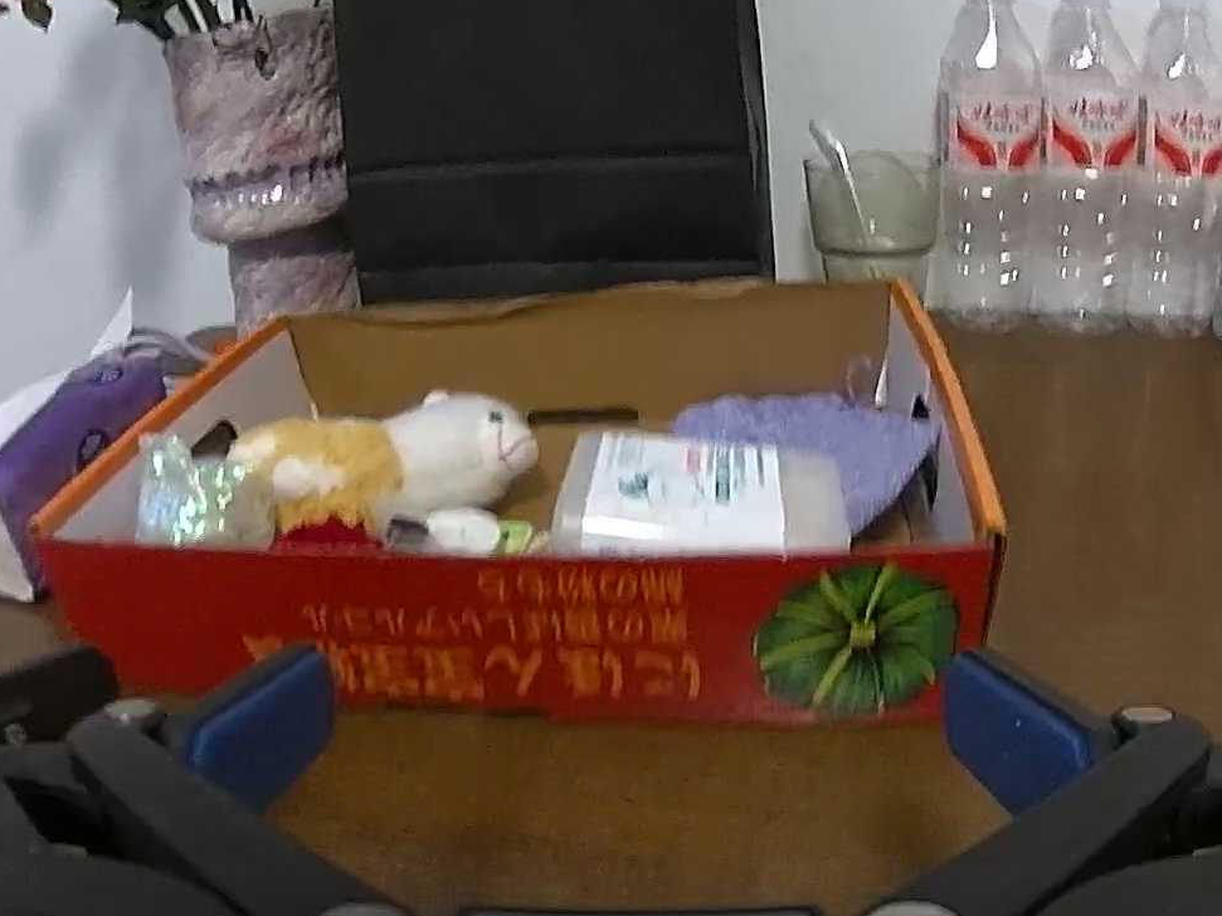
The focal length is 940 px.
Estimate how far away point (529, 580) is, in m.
0.259
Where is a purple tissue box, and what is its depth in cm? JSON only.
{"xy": [23, 458], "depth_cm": 35.9}
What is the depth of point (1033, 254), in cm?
53.7
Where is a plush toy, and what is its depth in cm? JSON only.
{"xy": [413, 464], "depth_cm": 36.4}
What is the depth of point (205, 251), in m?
0.739
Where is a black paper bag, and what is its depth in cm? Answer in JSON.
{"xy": [545, 55], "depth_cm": 49.8}
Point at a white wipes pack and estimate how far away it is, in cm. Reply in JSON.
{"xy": [702, 490], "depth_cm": 26.8}
